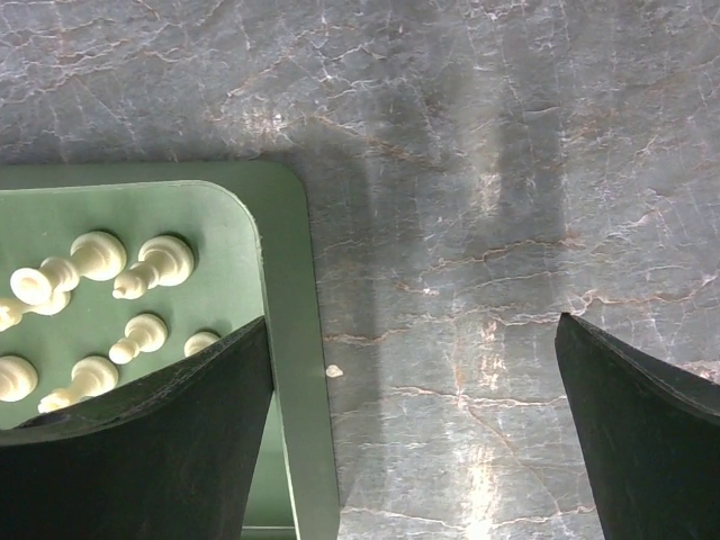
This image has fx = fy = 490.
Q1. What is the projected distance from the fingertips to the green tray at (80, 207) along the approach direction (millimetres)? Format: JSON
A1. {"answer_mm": 57}

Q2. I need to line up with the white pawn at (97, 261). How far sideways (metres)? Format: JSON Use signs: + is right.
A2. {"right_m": -0.123}

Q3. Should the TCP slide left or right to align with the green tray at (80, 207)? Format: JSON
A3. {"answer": "left"}

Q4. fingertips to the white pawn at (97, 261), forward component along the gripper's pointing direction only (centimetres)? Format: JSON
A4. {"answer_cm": 4.0}

